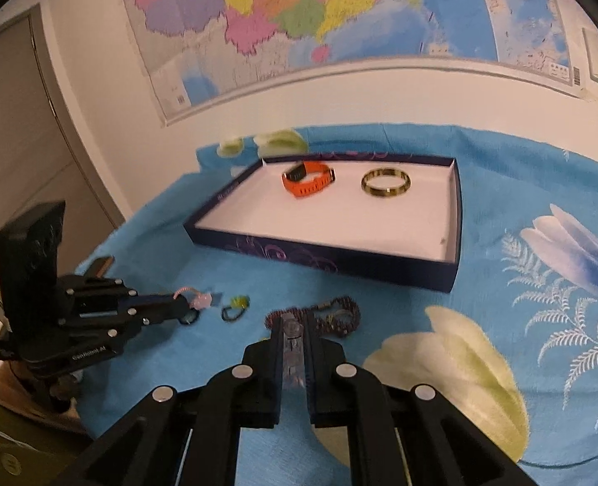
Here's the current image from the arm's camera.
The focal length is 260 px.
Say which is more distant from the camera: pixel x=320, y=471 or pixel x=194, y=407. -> pixel x=320, y=471
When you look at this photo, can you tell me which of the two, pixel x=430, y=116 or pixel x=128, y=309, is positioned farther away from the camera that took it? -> pixel x=430, y=116
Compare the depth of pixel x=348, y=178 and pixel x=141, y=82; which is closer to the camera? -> pixel x=348, y=178
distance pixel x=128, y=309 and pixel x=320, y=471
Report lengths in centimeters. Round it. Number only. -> 18
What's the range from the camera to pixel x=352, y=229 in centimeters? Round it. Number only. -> 25
